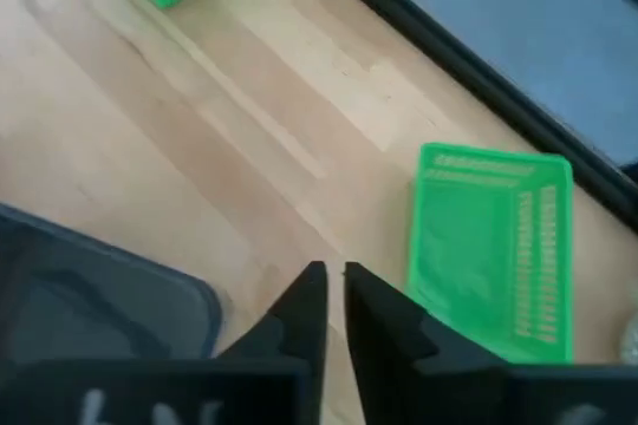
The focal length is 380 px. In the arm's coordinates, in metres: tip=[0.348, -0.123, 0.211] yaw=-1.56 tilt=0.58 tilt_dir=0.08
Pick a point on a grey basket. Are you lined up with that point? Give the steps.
Grey basket: at (52, 294)
Spot straight below the gripper: (325, 293)
Offset right in the image ≈ -0.221 m
Offset up in the image ≈ -0.004 m
Image right, in the arm's axes = (cos(yaw), sin(yaw)) = (cos(-1.56), sin(-1.56)) = (0.011, -1.000)
Image up, in the arm's axes = (-sin(yaw), cos(yaw)) = (1.000, 0.011)
Move = offset right · image right + offset up · image up = -0.221 · (0.011, -1.000) + (-0.004) · (1.000, 0.011) = (-0.006, 0.221) m
Target = tip + move = (0.348, -0.123) + (-0.006, 0.221) = (0.342, 0.098) m
Length of the move = √((-0.006)² + 0.221²) = 0.221 m
Lined up (within 0.02 m)? 0.221 ≥ 0.02, so no
